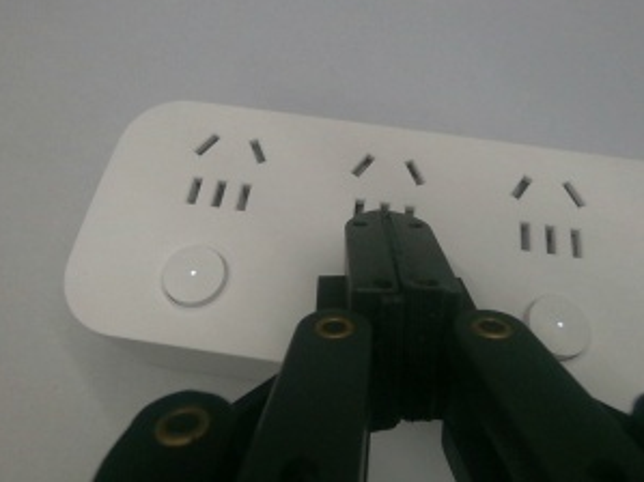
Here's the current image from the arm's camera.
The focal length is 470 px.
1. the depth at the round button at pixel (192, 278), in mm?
approximately 108 mm
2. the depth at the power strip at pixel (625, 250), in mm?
approximately 117 mm
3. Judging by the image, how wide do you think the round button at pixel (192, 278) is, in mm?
approximately 14 mm
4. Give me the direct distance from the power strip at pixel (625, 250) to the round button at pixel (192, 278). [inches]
approximately 4.2 in
